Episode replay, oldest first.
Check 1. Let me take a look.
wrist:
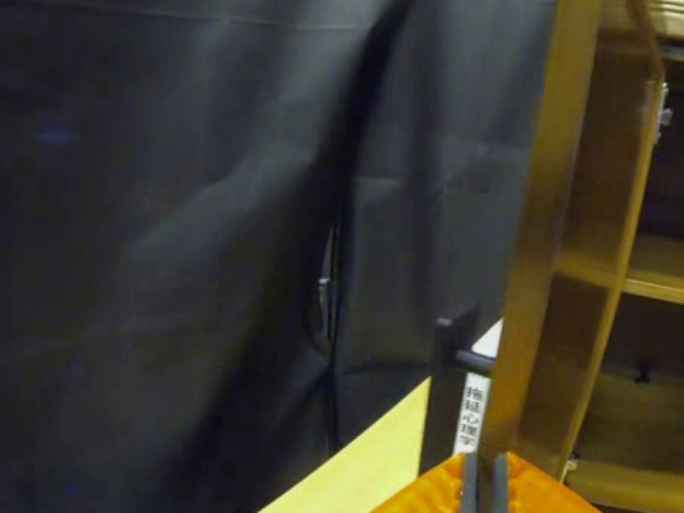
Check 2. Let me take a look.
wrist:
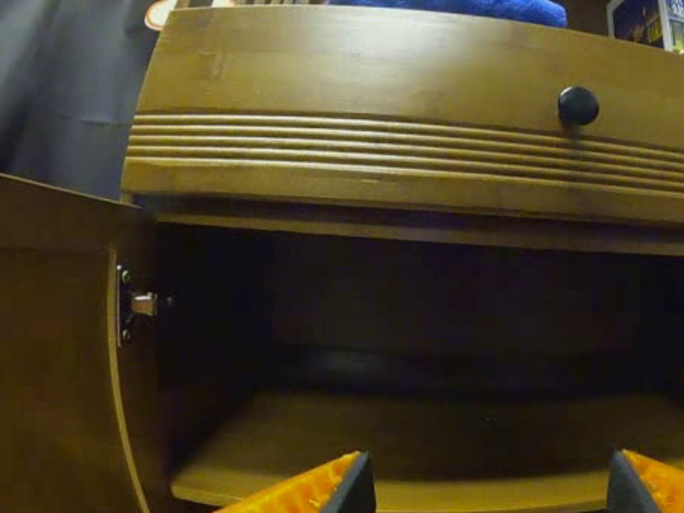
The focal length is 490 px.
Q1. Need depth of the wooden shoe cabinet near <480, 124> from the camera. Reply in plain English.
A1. Approximately 10.2 inches.

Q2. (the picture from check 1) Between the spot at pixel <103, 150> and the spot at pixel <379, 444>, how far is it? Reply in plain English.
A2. My estimate is 21.3 inches.

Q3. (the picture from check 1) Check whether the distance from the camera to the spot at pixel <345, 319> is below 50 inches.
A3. Yes

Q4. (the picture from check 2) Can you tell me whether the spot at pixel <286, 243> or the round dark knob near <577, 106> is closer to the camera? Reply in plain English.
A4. The round dark knob near <577, 106>, by the look of it.

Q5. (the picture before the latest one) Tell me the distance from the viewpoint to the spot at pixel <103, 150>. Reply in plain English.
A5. Around 16.8 inches.

